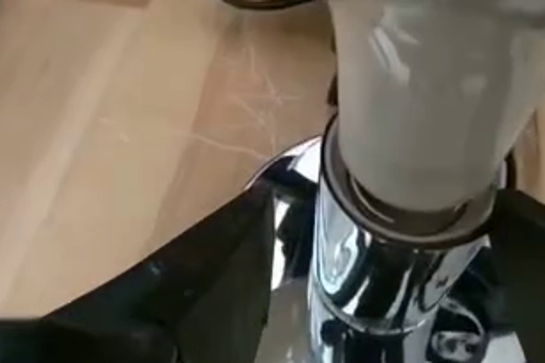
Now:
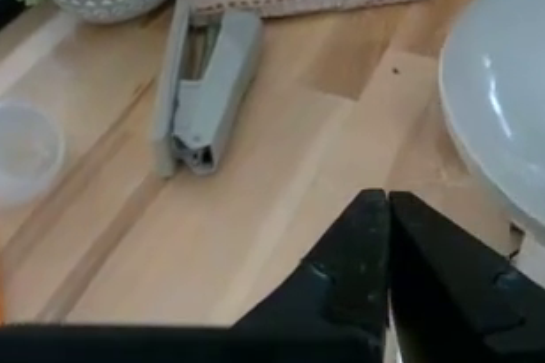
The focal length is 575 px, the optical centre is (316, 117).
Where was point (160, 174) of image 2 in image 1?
out of view
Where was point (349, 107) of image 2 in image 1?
[135, 18]
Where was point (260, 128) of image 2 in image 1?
[7, 64]
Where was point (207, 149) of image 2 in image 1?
out of view
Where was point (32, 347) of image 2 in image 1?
on the gripper
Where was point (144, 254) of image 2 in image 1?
out of view
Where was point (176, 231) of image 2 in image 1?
out of view
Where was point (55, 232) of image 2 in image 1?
out of view
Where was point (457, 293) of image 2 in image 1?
on the gripper
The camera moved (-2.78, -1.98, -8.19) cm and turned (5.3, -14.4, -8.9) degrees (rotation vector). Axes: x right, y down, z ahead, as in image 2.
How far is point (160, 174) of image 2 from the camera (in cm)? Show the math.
Same point in image 1: out of view, so can't triangulate
Depth by eye ≈ 31.3 cm
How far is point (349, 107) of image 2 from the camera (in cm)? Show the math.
Same point in image 1: (135, 18)
Lens distortion: small
Corrected for the turn = (135, 18) rotated by (-5.3, 14.4, 8.9) degrees = (298, 61)
Shift in x = 298 − 349 = -51 px
Pixels from centre = 298 − 316 = -18 px
Depth = (focal length × move right − pixels from centre × move ahead) / shift = (575 × (-2.78) − (-18) × (-8.19)) / (-51) = (-1598.5 − 147.42) / (-51) = -1745.92 / (-51) = 34.2 cm
